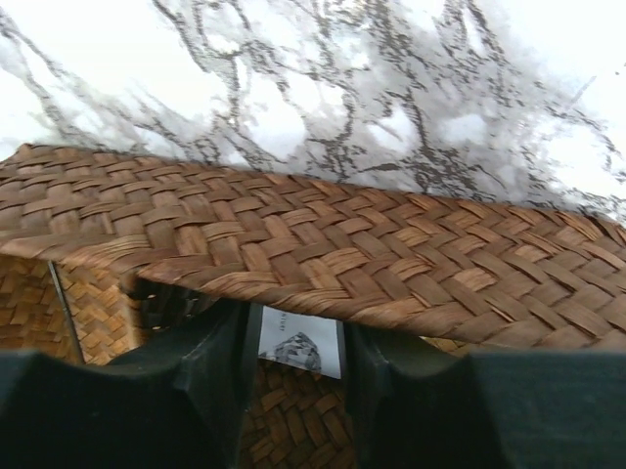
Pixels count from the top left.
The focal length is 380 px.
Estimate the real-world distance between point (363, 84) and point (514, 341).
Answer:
3.8 inches
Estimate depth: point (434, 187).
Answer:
5.8 inches
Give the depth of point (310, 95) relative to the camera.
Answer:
5.6 inches
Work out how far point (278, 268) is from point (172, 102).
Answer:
3.7 inches
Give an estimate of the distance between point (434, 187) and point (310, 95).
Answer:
2.3 inches
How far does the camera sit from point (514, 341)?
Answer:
3.4 inches
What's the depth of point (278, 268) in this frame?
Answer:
4.1 inches
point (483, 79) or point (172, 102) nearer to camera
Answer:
point (483, 79)
